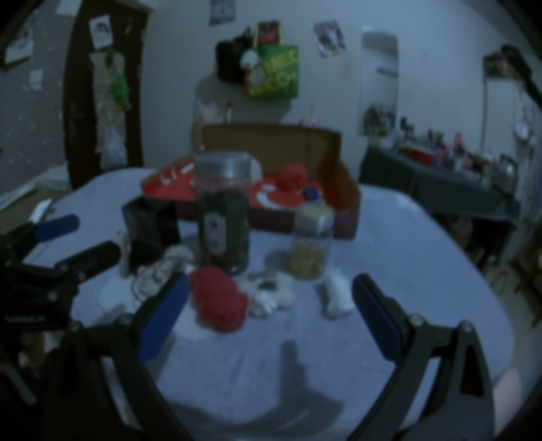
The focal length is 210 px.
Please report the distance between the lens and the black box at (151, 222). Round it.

22 centimeters

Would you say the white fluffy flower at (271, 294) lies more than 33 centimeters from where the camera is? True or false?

False

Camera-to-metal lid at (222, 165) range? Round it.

17 centimeters

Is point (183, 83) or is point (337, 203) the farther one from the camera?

Point (183, 83)

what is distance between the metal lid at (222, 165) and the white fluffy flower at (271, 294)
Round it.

12 centimeters

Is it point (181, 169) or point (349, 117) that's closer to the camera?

Point (181, 169)

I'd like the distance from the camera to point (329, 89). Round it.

120 centimeters

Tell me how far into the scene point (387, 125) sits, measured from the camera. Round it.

123 centimeters

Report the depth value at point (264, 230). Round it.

31 centimeters

